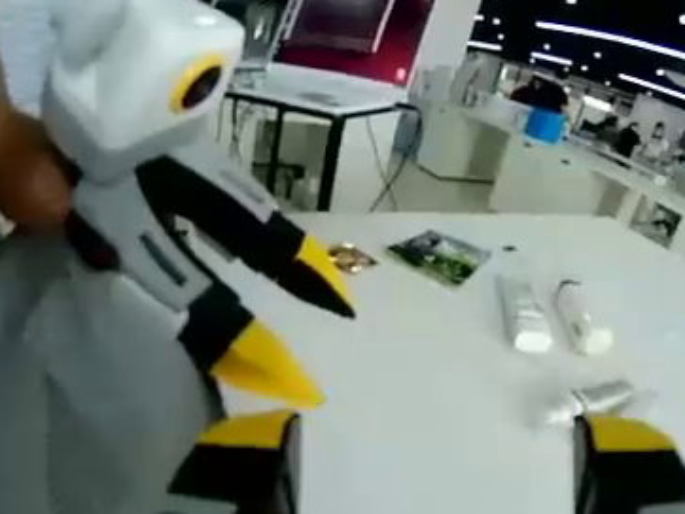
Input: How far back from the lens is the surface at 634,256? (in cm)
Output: approx. 74.4 cm
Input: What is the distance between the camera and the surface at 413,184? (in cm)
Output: approx. 364.2 cm
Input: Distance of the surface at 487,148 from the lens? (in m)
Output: approx. 3.953 m
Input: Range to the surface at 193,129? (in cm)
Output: approx. 16.8 cm
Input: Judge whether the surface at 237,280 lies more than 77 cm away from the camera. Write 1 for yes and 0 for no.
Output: 0
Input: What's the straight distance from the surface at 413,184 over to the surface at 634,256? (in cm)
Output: approx. 297.9 cm
